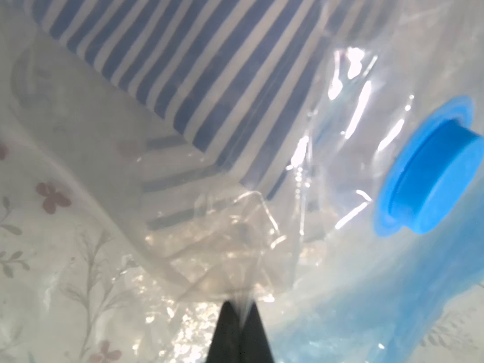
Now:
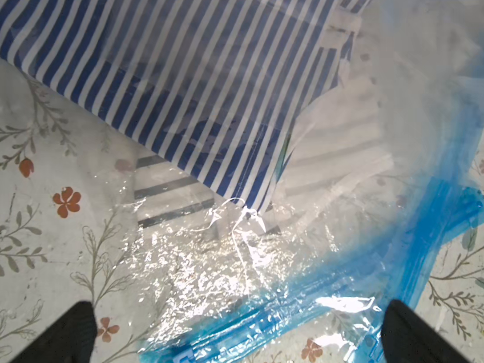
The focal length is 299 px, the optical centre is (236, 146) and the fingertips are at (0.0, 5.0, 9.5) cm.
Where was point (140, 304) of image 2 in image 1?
[149, 326]
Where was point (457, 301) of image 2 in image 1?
out of view
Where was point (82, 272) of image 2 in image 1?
[74, 284]
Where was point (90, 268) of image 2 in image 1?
[85, 279]
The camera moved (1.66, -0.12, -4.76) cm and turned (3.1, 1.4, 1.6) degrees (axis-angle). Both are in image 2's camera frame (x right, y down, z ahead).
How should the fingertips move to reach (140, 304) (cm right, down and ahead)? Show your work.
Match in image 1: (149, 326)
Lens distortion: small
With the camera's turn undone = (149, 326) rotated by (-3.1, -1.4, -1.6) degrees = (143, 353)
Shift in y = 353 - 304 = 49 px
Pixels from centre = 353 - 146 = 207 px
Depth = (focal length × move down - pixels from centre × move ahead) / shift = (299 × (-0.12) - 207 × (-4.76)) / 49 = (-35.88 - (-985.32)) / 49 = 949.44 / 49 = 19.4 cm
Right of the camera ≈ -6.2 cm
Down from the camera ≈ 9.6 cm
Offset = (right, down, depth) - fingertips = (-6.2, 9.6, 19.4) - (0.0, 5.0, 9.5) = (-6.2, 4.6, 9.9) cm
Is that point where the fingertips would close? no
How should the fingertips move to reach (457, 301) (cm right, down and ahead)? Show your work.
Match in image 1: out of view, so can't triangulate
Depth ≈ 25.5 cm
Right of the camera ≈ 18.8 cm
Down from the camera ≈ 12.5 cm
Offset = (right, down, depth) - fingertips = (18.8, 12.5, 25.5) - (0.0, 5.0, 9.5) = (18.8, 7.5, 16.0) cm
Is that point where the fingertips would close? no
